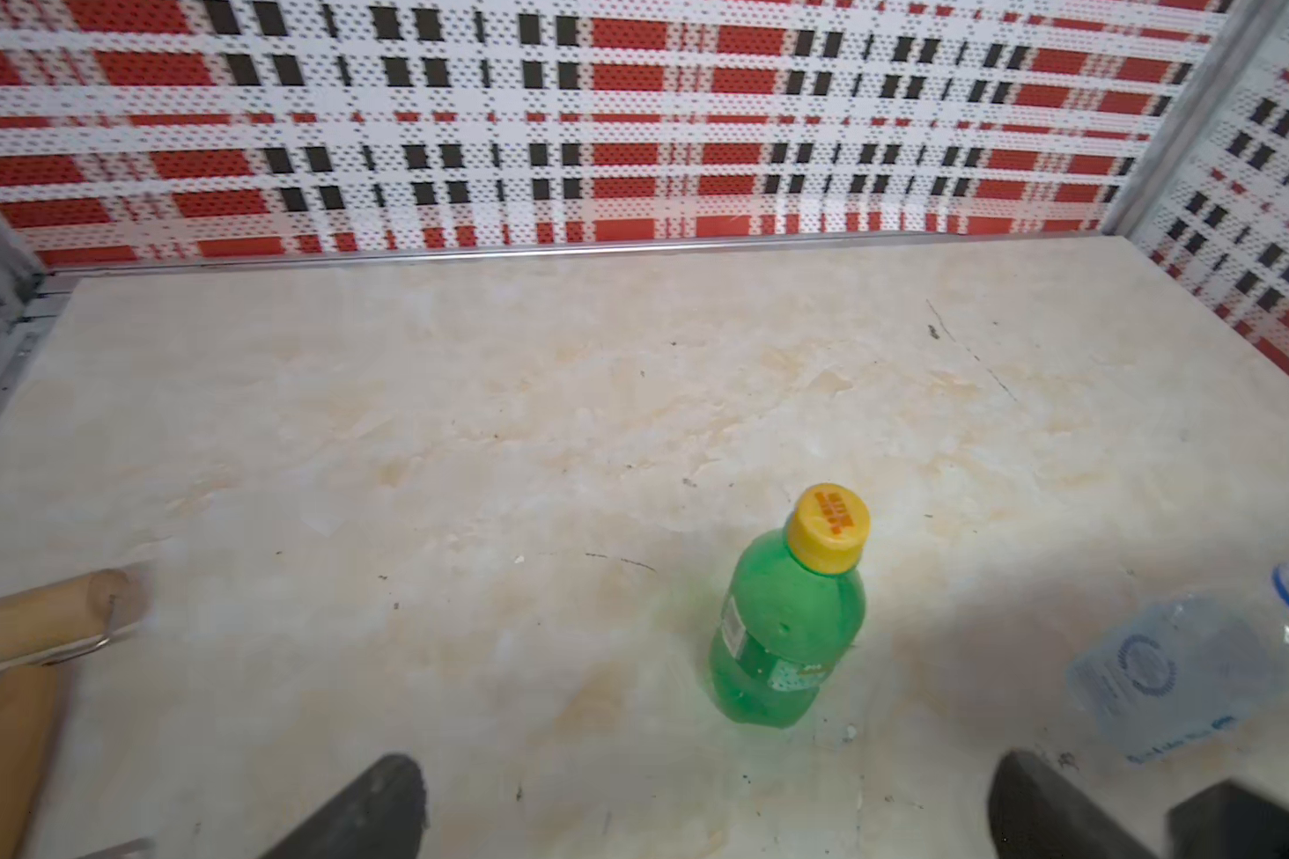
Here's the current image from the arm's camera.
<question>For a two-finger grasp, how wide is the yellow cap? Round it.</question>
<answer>0.03m</answer>
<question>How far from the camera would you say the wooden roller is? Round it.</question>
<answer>0.26m</answer>
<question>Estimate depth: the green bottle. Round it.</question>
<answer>0.25m</answer>
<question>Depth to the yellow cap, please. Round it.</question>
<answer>0.22m</answer>
